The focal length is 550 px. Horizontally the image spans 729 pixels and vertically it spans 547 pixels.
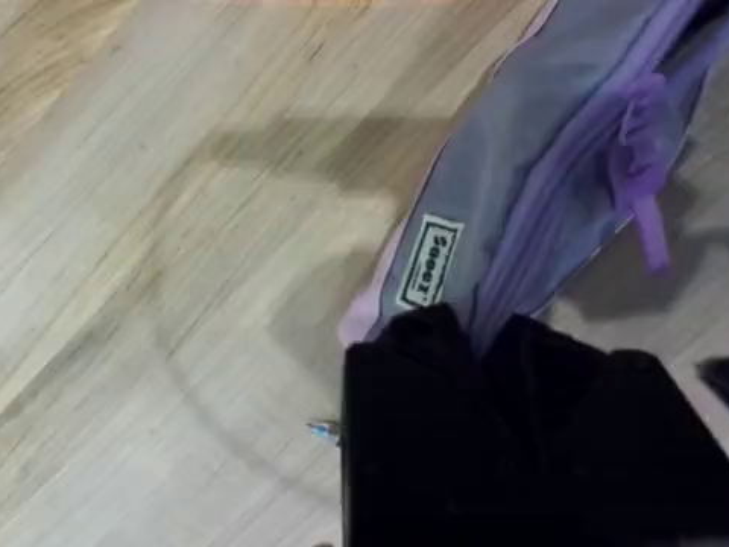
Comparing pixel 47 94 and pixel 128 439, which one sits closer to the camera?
pixel 47 94

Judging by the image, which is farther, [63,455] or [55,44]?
[63,455]

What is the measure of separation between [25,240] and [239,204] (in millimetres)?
122

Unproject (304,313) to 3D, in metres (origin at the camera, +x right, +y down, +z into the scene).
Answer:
(-0.032, 0.022, 0.294)

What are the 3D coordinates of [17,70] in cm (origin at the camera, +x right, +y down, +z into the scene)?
(-18.3, -10.7, 28.3)

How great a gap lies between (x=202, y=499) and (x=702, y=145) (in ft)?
1.051

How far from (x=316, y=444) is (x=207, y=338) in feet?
0.275

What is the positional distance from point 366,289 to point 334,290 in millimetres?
17

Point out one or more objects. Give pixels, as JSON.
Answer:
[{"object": "label", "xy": [427, 262]}]

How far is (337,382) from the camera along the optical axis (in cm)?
29.9

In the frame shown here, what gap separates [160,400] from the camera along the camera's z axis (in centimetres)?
30.2

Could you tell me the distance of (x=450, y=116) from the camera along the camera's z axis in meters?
0.282

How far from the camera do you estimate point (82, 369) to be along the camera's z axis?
11.84 inches

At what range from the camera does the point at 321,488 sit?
1.002 feet

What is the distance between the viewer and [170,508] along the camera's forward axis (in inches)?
12.15

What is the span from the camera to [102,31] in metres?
0.280

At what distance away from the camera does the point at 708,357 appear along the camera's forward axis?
0.958 feet
